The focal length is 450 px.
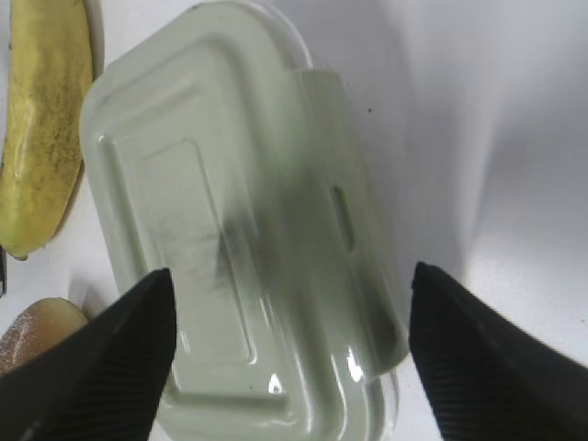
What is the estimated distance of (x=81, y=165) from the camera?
271 millimetres

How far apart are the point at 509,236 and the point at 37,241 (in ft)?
0.888

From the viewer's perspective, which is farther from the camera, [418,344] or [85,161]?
[85,161]

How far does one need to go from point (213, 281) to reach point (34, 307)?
0.197 meters

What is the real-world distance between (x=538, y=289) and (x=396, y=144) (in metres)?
0.064

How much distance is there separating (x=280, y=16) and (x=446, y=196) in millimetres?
96

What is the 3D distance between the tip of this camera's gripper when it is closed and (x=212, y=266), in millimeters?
27

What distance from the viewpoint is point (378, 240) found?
16.8cm

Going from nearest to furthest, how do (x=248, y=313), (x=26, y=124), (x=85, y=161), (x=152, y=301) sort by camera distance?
(x=152, y=301) → (x=248, y=313) → (x=85, y=161) → (x=26, y=124)

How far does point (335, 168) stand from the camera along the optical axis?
11.6 centimetres

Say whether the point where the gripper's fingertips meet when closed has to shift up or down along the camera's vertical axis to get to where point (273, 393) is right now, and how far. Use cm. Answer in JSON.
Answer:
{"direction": "down", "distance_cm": 2.7}

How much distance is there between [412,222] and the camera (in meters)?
0.160

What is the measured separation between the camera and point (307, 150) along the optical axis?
0.369 feet

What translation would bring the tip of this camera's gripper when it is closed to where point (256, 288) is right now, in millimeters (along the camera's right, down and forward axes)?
(-10, -2, 2)

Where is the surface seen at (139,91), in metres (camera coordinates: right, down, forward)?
(-0.049, -0.035, 0.141)

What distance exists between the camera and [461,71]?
14.3 centimetres

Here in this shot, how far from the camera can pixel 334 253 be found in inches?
4.42

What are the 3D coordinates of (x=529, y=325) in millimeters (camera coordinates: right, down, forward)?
(73, 38, 142)

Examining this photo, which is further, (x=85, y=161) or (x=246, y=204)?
(x=85, y=161)

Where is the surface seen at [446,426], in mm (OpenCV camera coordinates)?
(33, 49, 99)

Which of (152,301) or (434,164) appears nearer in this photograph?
(152,301)

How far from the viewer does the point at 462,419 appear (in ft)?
0.297

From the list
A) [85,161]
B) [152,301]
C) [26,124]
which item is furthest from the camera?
[26,124]

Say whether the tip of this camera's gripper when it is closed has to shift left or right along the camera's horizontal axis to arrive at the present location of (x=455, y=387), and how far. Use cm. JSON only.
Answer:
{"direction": "right", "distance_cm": 3.4}

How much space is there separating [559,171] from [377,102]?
0.062 metres

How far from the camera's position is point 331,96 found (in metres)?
0.120

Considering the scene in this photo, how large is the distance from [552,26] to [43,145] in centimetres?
23.7
